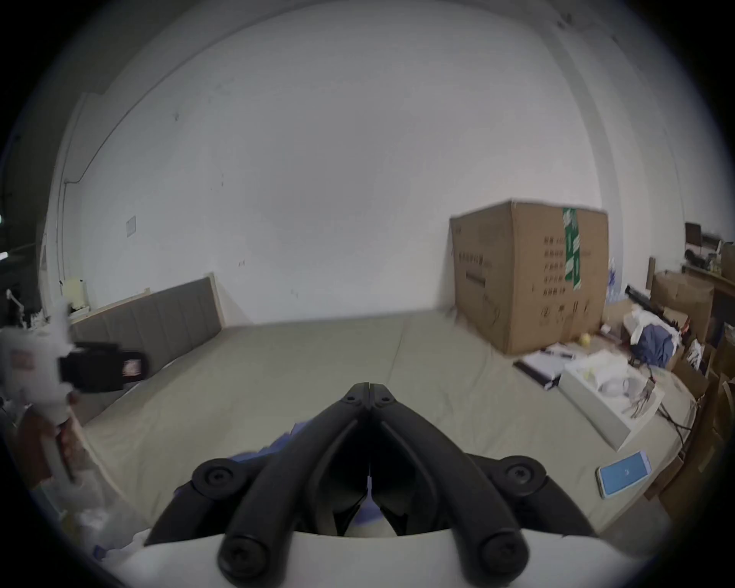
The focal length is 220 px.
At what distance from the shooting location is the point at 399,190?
1.078 meters

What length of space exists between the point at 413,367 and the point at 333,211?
2.912ft

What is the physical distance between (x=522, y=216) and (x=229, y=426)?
3.275 ft

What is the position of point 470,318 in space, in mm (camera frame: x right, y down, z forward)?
(489, 113, 956)

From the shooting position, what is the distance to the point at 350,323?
1.128 m

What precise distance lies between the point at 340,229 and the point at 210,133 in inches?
49.64

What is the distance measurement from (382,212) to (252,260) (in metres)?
0.817

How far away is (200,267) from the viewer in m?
1.231

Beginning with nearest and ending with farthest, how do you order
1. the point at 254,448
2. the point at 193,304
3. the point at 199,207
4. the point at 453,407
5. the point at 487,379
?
the point at 254,448 → the point at 453,407 → the point at 487,379 → the point at 193,304 → the point at 199,207

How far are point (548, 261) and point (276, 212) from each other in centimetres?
130.4

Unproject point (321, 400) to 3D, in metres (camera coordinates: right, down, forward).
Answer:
(-0.123, 0.288, 0.536)

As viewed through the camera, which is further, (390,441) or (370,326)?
(370,326)

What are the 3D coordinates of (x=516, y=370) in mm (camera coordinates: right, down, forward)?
(450, 230, 532)

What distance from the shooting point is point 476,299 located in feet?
2.884

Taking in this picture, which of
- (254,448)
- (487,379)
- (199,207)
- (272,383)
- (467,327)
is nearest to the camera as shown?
(254,448)

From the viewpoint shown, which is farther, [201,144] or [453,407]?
[201,144]

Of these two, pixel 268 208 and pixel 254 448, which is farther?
pixel 268 208

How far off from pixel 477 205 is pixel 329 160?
867 mm

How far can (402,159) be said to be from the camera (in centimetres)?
103.2

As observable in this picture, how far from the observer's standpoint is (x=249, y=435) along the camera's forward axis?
40.2 cm

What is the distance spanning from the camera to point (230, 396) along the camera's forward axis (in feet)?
1.816

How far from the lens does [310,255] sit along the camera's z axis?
3.886 ft

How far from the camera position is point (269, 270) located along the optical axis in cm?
121.5
